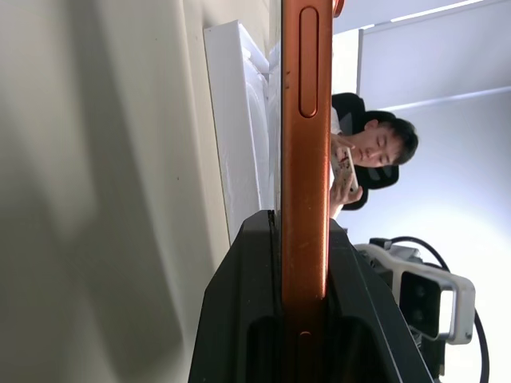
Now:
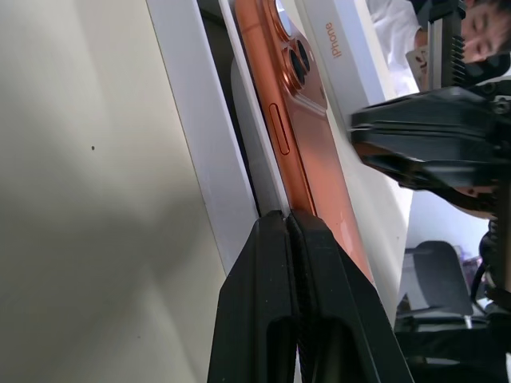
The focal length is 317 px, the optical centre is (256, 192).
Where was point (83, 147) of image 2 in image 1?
[168, 174]
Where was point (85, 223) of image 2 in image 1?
[164, 223]
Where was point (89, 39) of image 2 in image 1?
[177, 105]
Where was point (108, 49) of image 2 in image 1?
[184, 113]
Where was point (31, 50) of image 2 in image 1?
[156, 108]
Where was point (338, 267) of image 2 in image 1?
on the gripper
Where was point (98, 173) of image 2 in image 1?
[172, 193]
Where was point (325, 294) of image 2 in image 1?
on the gripper
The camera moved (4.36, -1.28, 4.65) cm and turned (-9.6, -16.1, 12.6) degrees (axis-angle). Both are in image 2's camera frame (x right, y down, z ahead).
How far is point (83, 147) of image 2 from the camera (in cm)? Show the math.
Match in image 1: (168, 174)
Lens distortion: small
Without the rotation = (168, 174) rotated by (9.6, 16.1, -12.6) degrees = (250, 131)
Parallax in x = 250 - 83 = 167 px
Pixels from centre = 250 - 256 = -6 px
Depth = (focal length · move right - pixels from centre · move ahead) / parallax = (317 · 4.36 - (-6) · 4.65) / 167 = (1382.12 - (-27.9)) / 167 = 1410.02 / 167 = 8.4 cm
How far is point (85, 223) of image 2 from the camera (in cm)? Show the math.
Match in image 1: (164, 223)
Lens distortion: small
Without the rotation = (164, 223) rotated by (9.6, 16.1, -12.6) degrees = (258, 179)
Parallax in x = 258 - 85 = 173 px
Pixels from centre = 258 - 256 = 2 px
Depth = (focal length · move right - pixels from centre · move ahead) / parallax = (317 · 4.36 - 2 · 4.65) / 173 = (1382.12 - 9.3) / 173 = 1372.82 / 173 = 7.9 cm
